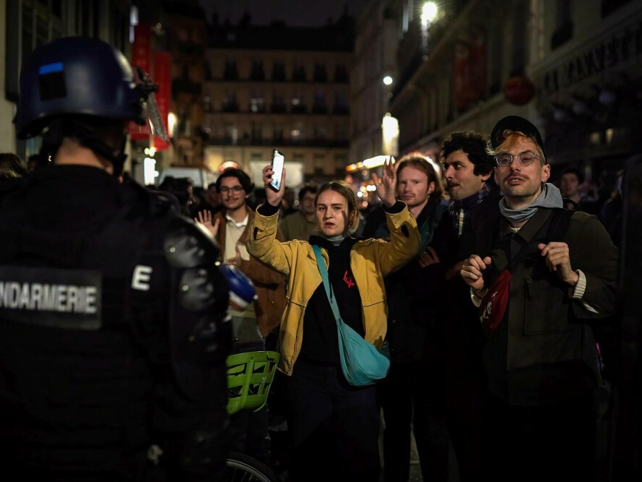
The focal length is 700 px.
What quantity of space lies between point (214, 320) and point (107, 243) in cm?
35

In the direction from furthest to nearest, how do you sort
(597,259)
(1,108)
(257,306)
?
(1,108) → (257,306) → (597,259)

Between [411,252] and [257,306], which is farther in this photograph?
[257,306]

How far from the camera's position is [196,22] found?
63.8 meters

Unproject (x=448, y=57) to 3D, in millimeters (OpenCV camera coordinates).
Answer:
(5851, -8445, 32091)

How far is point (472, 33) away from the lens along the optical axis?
1024 inches

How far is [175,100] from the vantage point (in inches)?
2322

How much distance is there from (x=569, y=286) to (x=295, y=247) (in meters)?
1.63

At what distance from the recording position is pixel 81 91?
2034mm

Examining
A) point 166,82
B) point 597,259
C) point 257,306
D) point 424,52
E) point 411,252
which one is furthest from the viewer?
point 424,52

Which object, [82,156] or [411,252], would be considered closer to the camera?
[82,156]

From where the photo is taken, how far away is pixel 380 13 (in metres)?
60.6

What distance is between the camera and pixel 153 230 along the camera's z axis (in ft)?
6.21

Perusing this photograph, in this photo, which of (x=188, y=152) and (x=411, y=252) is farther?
(x=188, y=152)

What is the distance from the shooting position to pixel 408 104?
4631 cm

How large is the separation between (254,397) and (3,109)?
12.5 metres

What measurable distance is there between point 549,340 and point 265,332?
2620 mm

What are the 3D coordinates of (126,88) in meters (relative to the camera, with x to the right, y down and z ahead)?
(-0.59, -0.46, 2.11)

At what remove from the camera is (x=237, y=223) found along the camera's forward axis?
5.79 metres

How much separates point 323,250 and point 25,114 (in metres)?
2.23

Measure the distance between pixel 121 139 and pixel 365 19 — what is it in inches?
2821

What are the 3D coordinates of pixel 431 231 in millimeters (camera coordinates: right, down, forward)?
(737, -62, 4648)

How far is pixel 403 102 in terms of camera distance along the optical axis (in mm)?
47623
